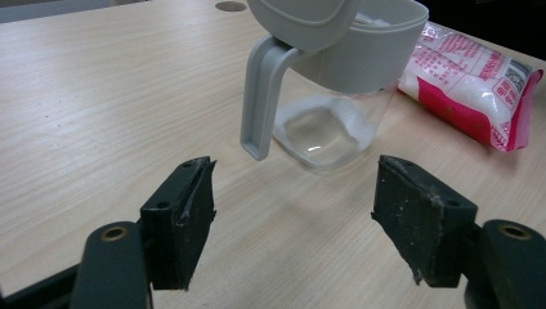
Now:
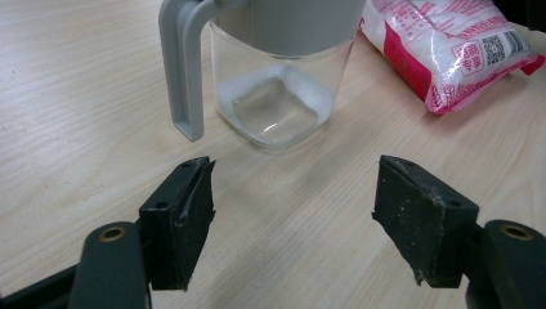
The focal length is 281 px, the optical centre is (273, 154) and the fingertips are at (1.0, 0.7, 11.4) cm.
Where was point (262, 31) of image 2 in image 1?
[328, 72]
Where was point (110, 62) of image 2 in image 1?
[174, 84]
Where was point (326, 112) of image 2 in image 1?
[367, 140]
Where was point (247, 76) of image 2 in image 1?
[299, 103]
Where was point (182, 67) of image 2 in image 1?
[261, 99]
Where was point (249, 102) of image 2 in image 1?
[297, 125]
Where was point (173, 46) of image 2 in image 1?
[254, 81]
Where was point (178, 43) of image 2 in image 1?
[259, 79]
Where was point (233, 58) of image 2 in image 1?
[292, 89]
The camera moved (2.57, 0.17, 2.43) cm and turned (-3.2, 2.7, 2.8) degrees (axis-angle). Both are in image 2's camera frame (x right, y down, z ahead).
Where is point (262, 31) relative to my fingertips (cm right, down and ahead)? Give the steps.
Same point in image 1: (328, 72)
Lens distortion: small
With the camera's turn undone = (328, 72) rotated by (3.2, -2.7, -2.8) degrees = (311, 53)
Shift in x = 311 - 262 = 49 px
Pixels from centre = 311 - 273 = 38 px
Depth = (focal length * move right - pixels from centre * move ahead) / shift = (281 * 2.57 - 38 * 2.43) / 49 = (722.17 - 92.34) / 49 = 629.83 / 49 = 12.9 cm
Right of the camera = (x - centre x) * depth / focal length = (262 - 273) * 12.9 / 281 = -0.5 cm
Down from the camera = (y - centre y) * depth / focal length = (31 - 154) * 12.9 / 281 = -5.6 cm
From the fingertips = (right, down, depth) - fingertips = (-0.5, -5.6, 12.9) - (1.0, 0.7, 11.4) = (-1.5, -6.3, 1.5) cm
Would closing now pinch that exact spot? no
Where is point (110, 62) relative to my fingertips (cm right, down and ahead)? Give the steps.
Same point in image 1: (174, 84)
Lens distortion: small
With the camera's turn undone = (174, 84) rotated by (3.2, -2.7, -2.8) degrees = (153, 71)
Shift in x = 153 - 110 = 43 px
Pixels from centre = 153 - 273 = -120 px
Depth = (focal length * move right - pixels from centre * move ahead) / shift = (281 * 2.57 - (-120) * 2.43) / 43 = (722.17 - (-291.6)) / 43 = 1013.77 / 43 = 23.6 cm
Right of the camera ~ -13.9 cm
Down from the camera ~ -7.8 cm
From the fingertips = (right, down, depth) - fingertips = (-13.9, -7.8, 23.6) - (1.0, 0.7, 11.4) = (-14.9, -8.5, 12.2) cm
Would closing now pinch that exact spot? no
